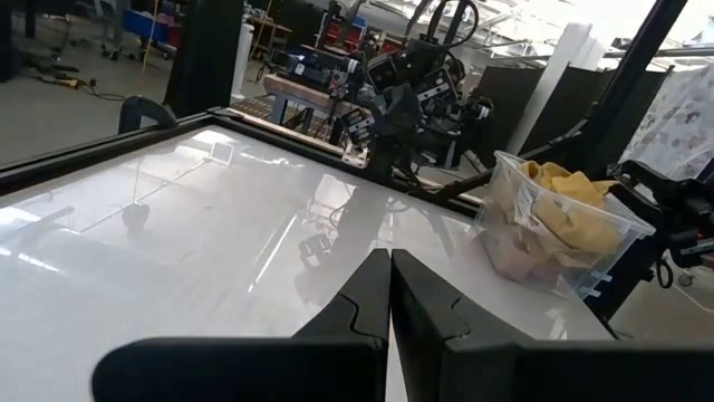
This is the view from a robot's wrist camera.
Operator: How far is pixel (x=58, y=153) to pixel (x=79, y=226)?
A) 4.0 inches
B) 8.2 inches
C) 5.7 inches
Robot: C)
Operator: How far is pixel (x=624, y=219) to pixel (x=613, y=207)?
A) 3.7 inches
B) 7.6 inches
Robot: A)
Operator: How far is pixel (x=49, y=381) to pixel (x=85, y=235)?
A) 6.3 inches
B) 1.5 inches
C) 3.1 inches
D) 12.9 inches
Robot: A)
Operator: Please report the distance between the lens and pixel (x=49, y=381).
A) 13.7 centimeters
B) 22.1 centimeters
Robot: B)
